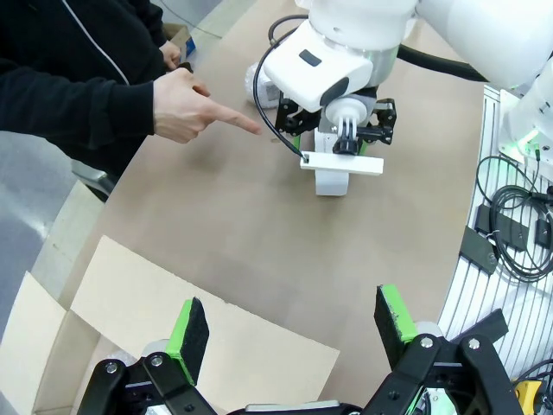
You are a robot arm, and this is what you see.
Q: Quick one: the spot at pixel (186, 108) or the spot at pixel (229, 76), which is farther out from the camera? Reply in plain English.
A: From the camera's viewpoint, the farther of the spot at pixel (229, 76) and the spot at pixel (186, 108) is the spot at pixel (229, 76).
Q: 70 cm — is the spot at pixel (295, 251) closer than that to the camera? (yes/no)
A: yes
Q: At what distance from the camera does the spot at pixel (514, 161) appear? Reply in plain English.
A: The distance between the lens and the spot at pixel (514, 161) is 63.3 cm.
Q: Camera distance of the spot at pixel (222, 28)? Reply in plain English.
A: The image puts the spot at pixel (222, 28) at a depth of 192.4 cm.
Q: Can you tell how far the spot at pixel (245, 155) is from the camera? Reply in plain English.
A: From the viewpoint of this photo, the spot at pixel (245, 155) is 53.0 cm away.
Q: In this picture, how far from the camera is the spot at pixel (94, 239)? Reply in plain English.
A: Seen from the camera, the spot at pixel (94, 239) lies at a depth of 50.3 cm.
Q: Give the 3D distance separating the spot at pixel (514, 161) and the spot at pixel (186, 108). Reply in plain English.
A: Taking depth into account, the spot at pixel (514, 161) and the spot at pixel (186, 108) are 77.4 cm apart.
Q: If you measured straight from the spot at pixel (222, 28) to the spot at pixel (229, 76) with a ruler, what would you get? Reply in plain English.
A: The spot at pixel (229, 76) lies at a distance from the spot at pixel (222, 28) of about 169.1 cm.
